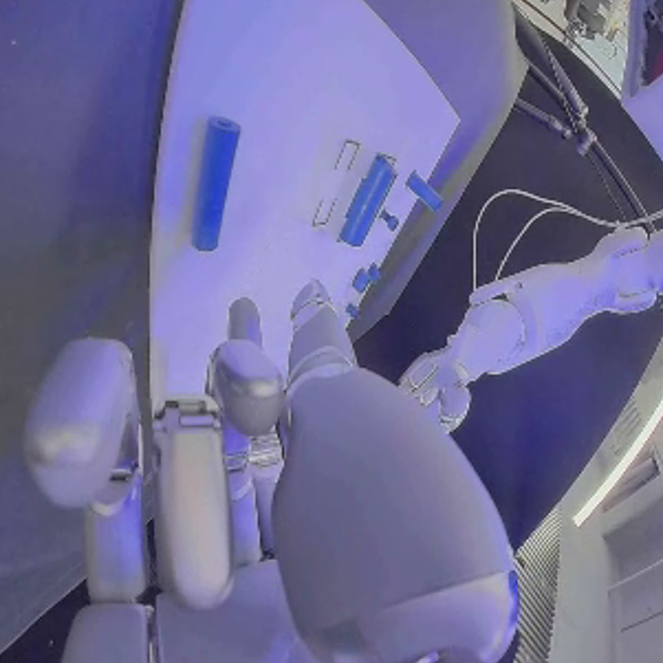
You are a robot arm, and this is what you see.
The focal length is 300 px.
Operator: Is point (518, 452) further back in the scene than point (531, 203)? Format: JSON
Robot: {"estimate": true}
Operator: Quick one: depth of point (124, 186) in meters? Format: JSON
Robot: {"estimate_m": 0.099}
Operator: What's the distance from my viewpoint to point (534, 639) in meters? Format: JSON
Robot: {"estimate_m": 0.993}
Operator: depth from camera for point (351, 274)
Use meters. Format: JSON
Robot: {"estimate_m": 0.380}
